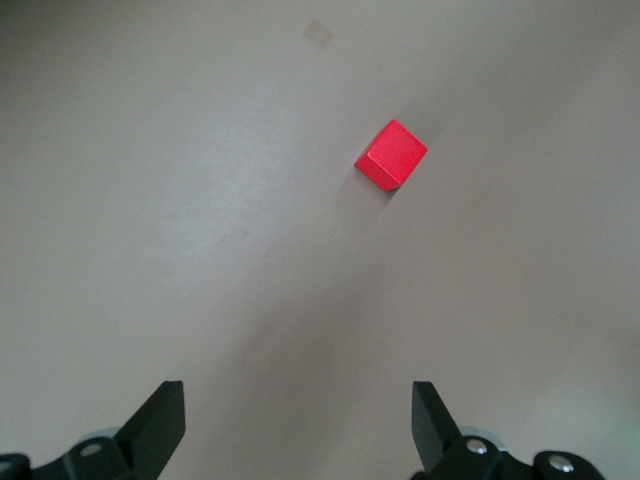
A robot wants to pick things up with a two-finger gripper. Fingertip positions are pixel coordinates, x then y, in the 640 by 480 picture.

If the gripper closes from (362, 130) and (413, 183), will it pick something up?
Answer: Yes

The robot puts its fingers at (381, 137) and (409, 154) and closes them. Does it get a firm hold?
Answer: No

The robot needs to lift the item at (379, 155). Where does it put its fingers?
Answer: [[362, 137], [411, 180]]

